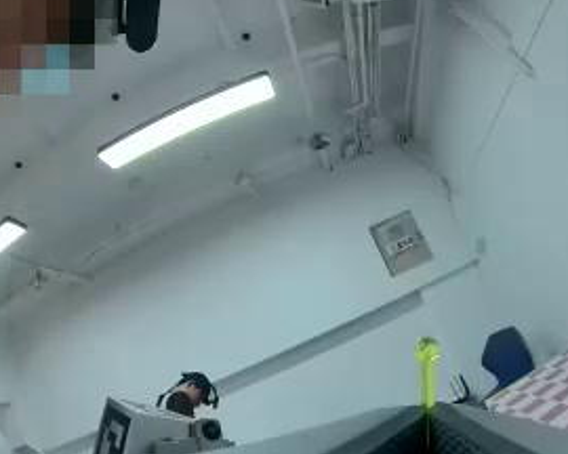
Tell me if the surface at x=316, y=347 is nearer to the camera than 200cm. No.
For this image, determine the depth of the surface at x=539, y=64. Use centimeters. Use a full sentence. The surface at x=539, y=64 lies at roughly 112cm from the camera.
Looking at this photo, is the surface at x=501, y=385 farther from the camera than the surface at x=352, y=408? No.
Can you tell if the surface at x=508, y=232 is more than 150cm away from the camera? Yes.
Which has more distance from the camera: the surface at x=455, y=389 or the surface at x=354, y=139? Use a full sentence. Of the two, the surface at x=354, y=139 and the surface at x=455, y=389, the farther is the surface at x=354, y=139.
